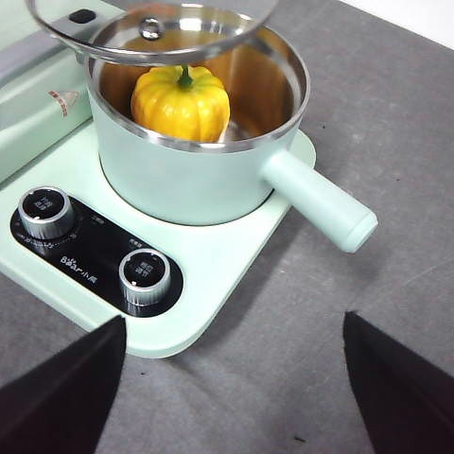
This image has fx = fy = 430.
Drawing a vertical divider line midway between the knob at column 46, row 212 and the yellow pumpkin, which side of it is the yellow pumpkin on, right or left? right
If the two objects switched spots, which would shift left in the camera's view, the knob or the lid? the lid
If objects in the photo were listed from top to bottom, which of the knob or the yellow pumpkin would come earlier? the yellow pumpkin
If the photo were rotated 90 degrees clockwise, which would be further right: the lid or the knob? the lid
